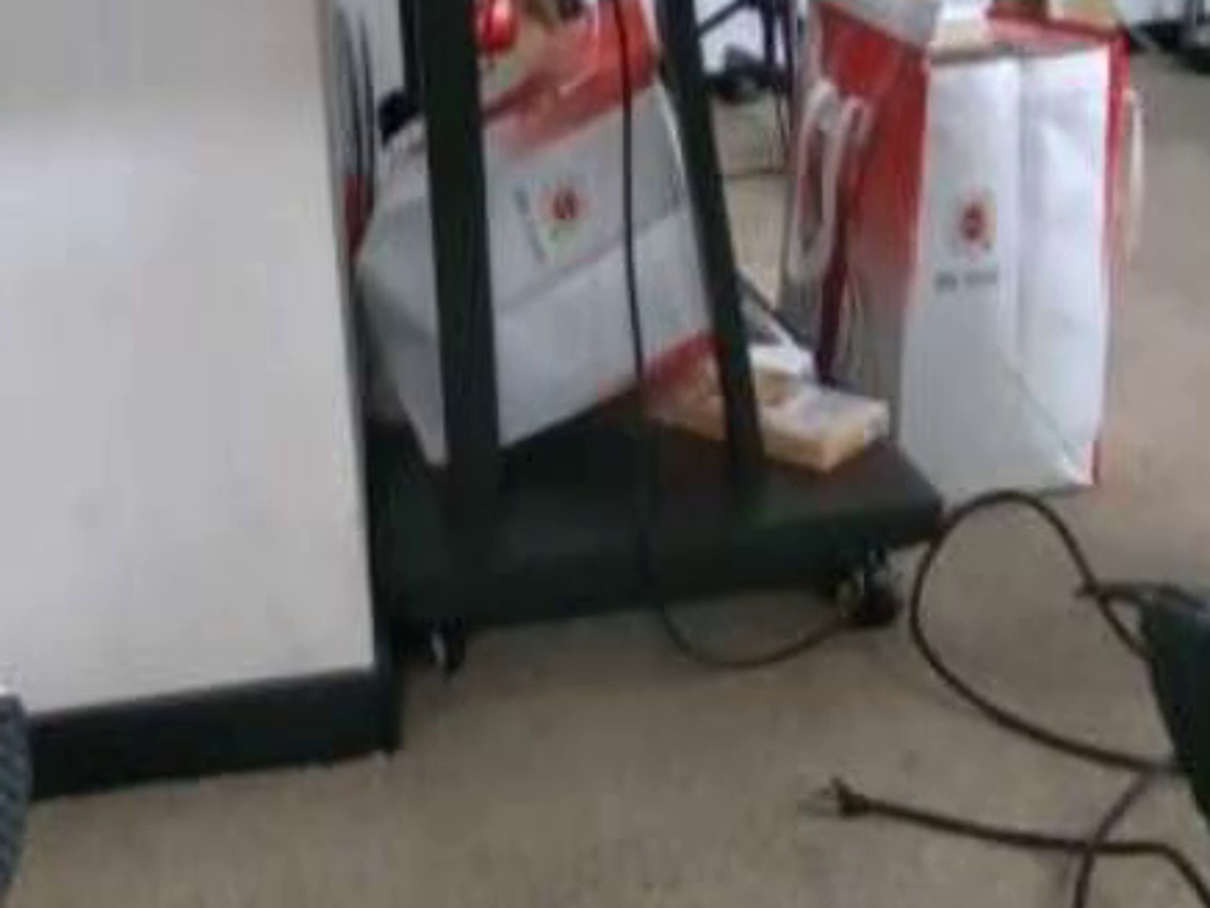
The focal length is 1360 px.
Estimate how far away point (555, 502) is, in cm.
103.8
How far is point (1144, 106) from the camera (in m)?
2.475
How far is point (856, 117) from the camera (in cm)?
114.0
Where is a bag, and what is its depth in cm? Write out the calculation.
Location: (967, 153)
Endpoints: (789, 220), (1117, 258)
Span in the image = sqrt((1117 - 789)^2 + (258 - 220)^2) = 330 px
True span ≈ 27.8 cm
Depth = focal length * true span / span in the image = 1360 * 27.8 / 330 = 114.6 cm
